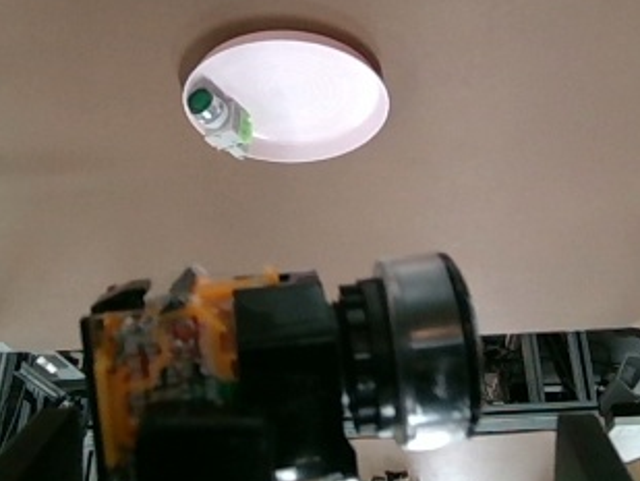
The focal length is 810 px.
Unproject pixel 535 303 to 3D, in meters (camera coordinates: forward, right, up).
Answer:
(1.174, 0.316, -0.091)

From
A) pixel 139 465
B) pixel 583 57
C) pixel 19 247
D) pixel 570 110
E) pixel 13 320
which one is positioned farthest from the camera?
pixel 13 320

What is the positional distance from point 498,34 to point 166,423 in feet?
1.831

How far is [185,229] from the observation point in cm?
96.0

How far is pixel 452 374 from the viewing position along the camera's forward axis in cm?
17.9

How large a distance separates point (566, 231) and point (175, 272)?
50.4 centimetres

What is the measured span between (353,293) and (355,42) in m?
0.502

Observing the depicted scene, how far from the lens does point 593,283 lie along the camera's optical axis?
3.648 ft

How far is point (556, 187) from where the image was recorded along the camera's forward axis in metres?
0.874

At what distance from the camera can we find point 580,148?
0.804 metres

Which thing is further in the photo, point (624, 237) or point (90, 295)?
point (90, 295)

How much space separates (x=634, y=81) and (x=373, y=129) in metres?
0.243

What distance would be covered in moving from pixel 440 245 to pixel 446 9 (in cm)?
42.8

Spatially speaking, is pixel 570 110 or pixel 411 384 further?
pixel 570 110

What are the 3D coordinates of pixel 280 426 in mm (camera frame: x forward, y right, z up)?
(178, -8, -39)

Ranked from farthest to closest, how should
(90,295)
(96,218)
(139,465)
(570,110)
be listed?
(90,295)
(96,218)
(570,110)
(139,465)

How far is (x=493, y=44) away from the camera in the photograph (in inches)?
26.00

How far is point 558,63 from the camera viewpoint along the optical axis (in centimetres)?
68.3

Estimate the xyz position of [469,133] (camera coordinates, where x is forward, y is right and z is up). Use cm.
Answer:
(78.1, 14.8, 10.6)

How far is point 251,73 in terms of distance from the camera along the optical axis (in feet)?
2.256

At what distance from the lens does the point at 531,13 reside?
62.5 cm

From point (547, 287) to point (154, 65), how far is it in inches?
26.47
